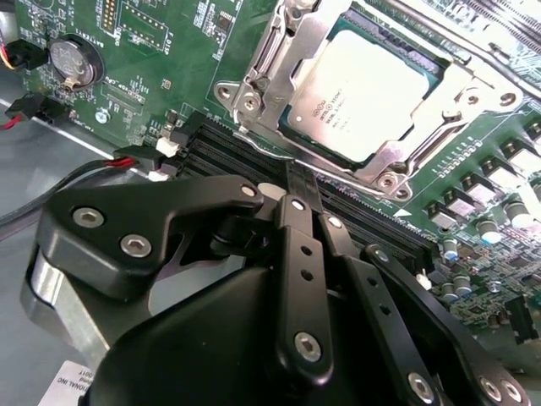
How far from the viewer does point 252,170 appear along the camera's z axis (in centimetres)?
16.6

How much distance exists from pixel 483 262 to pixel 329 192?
93 millimetres

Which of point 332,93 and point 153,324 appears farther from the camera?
point 332,93

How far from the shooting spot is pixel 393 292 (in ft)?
0.348

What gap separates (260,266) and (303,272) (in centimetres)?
1.3

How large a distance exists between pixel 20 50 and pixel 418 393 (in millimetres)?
192

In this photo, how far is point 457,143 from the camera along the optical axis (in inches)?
5.35

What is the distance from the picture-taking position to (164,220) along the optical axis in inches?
3.21

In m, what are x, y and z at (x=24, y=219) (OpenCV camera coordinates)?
(-0.090, 0.007, 0.121)

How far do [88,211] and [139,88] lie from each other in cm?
10.0

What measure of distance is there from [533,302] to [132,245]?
0.214m

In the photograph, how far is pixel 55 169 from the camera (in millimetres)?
162

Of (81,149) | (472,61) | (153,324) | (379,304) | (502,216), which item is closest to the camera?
(153,324)

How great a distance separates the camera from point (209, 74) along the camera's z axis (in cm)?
14.2

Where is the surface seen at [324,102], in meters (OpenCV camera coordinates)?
(0.021, -0.038, 0.130)

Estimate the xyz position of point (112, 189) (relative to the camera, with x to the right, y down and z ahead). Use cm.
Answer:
(-3.9, -0.3, 8.2)

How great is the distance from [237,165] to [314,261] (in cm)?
8.8

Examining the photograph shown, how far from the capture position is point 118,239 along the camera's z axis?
70 millimetres

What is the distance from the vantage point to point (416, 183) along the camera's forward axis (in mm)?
153

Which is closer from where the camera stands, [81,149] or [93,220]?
[93,220]

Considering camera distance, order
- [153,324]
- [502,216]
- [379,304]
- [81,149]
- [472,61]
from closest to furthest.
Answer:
[153,324] < [379,304] < [472,61] < [502,216] < [81,149]

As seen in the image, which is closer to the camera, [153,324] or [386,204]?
[153,324]

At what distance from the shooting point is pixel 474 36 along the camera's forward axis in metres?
0.109
